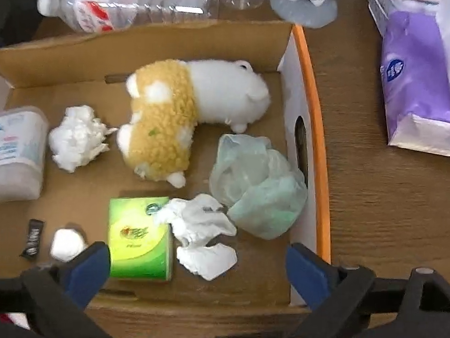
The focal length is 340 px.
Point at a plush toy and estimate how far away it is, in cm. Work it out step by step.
Pixel: (174, 94)
Opposite edges: (125, 159), (233, 62)
Span in the image = √((233 - 125)² + (159 - 62)²) = 145 px
True span ≈ 12.0 cm
Depth = focal length × true span / span in the image = 340 × 12.0 / 145 = 28.1 cm
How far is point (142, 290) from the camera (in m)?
0.26
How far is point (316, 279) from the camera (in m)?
0.10
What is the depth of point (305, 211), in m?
0.23
